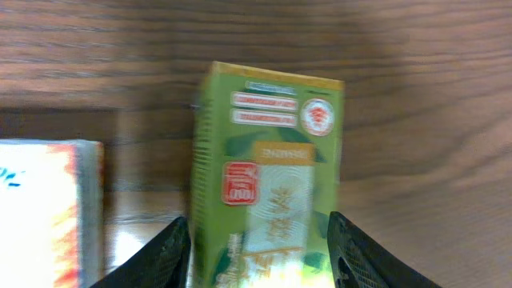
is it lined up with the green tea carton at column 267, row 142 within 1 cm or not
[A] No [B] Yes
[A] No

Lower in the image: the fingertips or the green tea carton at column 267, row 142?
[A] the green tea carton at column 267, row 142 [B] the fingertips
[B] the fingertips

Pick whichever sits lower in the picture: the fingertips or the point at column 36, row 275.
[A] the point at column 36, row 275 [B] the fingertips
[A] the point at column 36, row 275

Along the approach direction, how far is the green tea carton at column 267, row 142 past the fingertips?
1.5 cm

